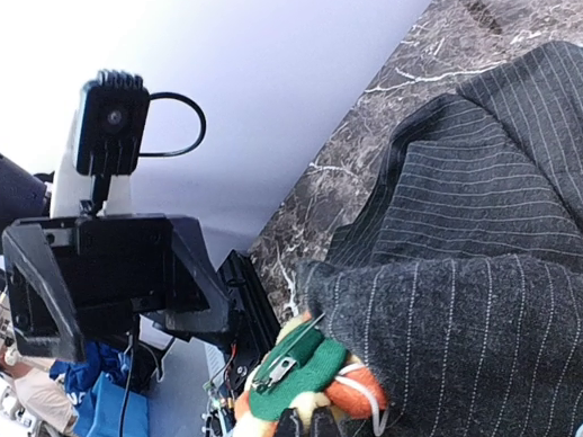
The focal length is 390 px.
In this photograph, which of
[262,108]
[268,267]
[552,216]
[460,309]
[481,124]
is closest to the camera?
[460,309]

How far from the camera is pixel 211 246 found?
0.714 metres

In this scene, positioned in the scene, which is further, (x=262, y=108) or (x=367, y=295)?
(x=262, y=108)

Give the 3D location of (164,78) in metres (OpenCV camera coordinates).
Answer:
(-0.211, -0.232, 0.589)

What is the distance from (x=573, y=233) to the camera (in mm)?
191

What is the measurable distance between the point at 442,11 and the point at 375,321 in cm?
64.1

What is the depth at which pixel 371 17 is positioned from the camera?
2.111 ft

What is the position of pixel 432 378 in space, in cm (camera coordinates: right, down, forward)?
(4.1, 4.7, 10.1)

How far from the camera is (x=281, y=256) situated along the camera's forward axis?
57.0 cm

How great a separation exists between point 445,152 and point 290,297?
26.9 cm

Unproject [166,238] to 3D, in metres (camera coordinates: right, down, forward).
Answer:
(-0.074, 0.011, 0.219)

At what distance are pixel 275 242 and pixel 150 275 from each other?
394mm

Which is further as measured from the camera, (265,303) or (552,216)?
(265,303)

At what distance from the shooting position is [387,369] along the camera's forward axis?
101 mm

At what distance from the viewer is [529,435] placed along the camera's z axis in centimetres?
10.4

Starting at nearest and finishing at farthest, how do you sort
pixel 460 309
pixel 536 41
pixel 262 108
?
pixel 460 309 < pixel 536 41 < pixel 262 108

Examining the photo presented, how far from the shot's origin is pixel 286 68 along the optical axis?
24.99 inches

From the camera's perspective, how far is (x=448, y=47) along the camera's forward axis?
0.493 meters

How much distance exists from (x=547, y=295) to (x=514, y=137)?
0.744 ft

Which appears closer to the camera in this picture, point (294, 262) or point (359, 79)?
point (294, 262)

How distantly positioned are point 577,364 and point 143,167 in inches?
25.46

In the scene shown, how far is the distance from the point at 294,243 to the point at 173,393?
358 mm

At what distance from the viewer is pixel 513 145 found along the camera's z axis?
0.883ft
